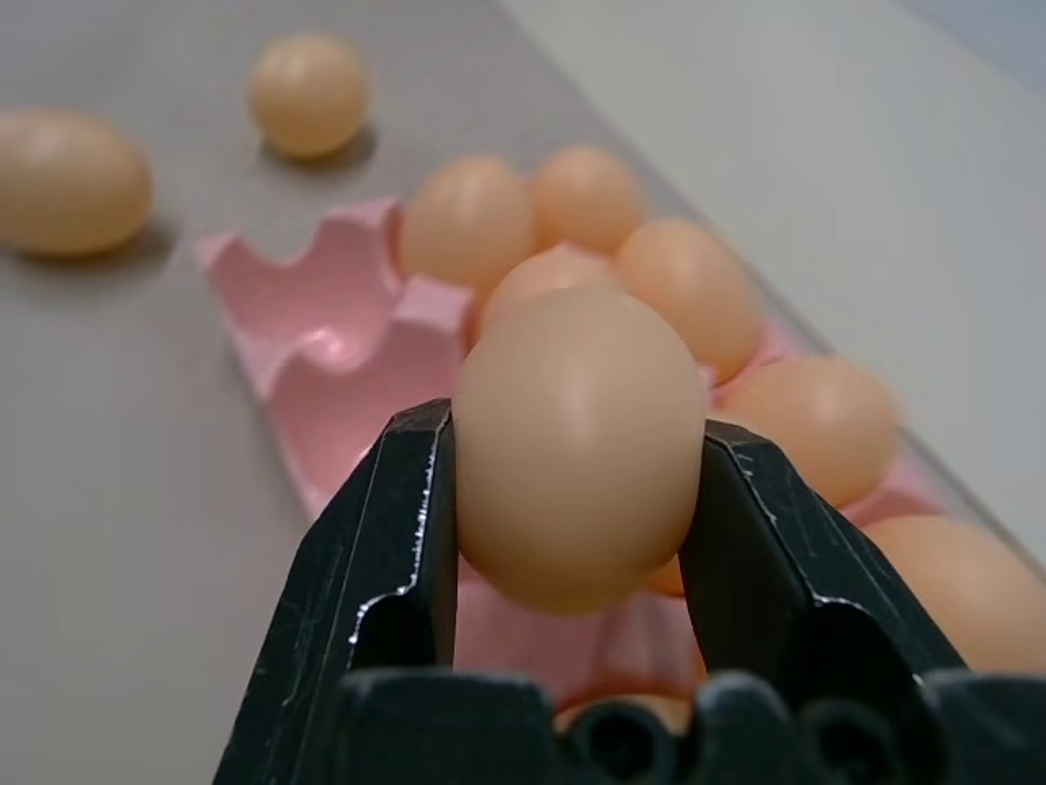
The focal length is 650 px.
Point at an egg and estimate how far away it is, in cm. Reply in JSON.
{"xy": [579, 399], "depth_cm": 8.2}
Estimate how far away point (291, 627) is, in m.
0.06
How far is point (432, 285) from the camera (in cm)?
17.0
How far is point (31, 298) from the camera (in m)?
0.18
